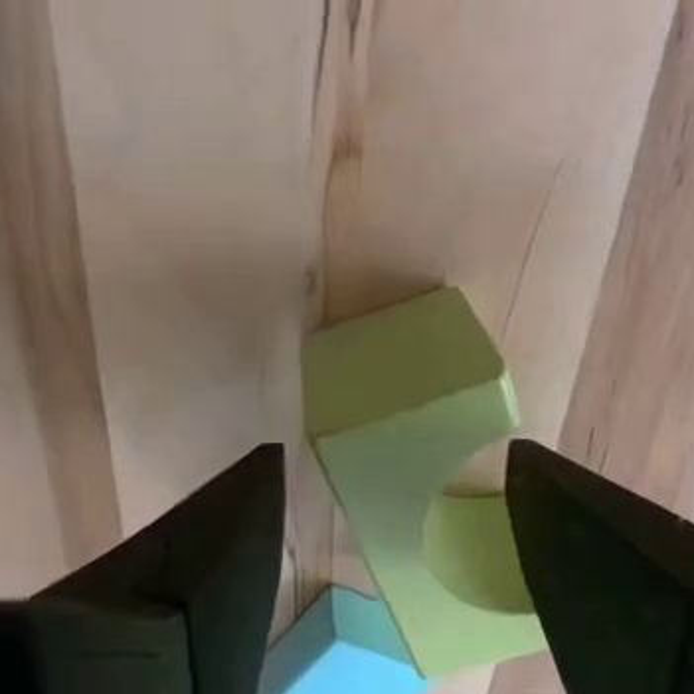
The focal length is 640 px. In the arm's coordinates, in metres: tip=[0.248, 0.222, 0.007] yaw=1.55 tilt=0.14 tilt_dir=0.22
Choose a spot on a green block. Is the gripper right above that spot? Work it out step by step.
Green block: at (412, 475)
Spot straight below the gripper: (407, 466)
Gap right in the image ≈ -0.001 m
Gap up in the image ≈ 0.008 m
Image right, in the arm's axes = (cos(yaw), sin(yaw)) = (cos(1.55), sin(1.55)) = (0.021, 1.000)
Image up, in the arm's axes = (-sin(yaw), cos(yaw)) = (-1.000, 0.021)
Move = gap right × image right + gap up × image up = -0.001 × (0.021, 1.000) + 0.008 × (-1.000, 0.021) = (-0.008, -0.001) m
New position = tip + move = (0.248, 0.222) + (-0.008, -0.001) = (0.240, 0.221) m
Length of the move = √((-0.008)² + (-0.001)²) = 0.008 m
Lined up (within 0.02 m)? 0.008 < 0.02, so yes
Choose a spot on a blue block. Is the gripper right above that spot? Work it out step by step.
Blue block: at (343, 653)
Spot straight below the gripper: (407, 466)
Gap right in the image ≈ -0.011 m
Gap up in the image ≈ -0.054 m
Image right, in the arm's axes = (cos(yaw), sin(yaw)) = (cos(1.55), sin(1.55)) = (0.021, 1.000)
Image up, in the arm's axes = (-sin(yaw), cos(yaw)) = (-1.000, 0.021)
Move = gap right × image right + gap up × image up = -0.011 × (0.021, 1.000) + (-0.054) × (-1.000, 0.021) = (0.054, -0.012) m
New position = tip + move = (0.248, 0.222) + (0.054, -0.012) = (0.302, 0.210) m
Length of the move = √(0.054² + (-0.012)²) = 0.055 m
Lined up (within 0.02 m)? 0.055 ≥ 0.02, so no
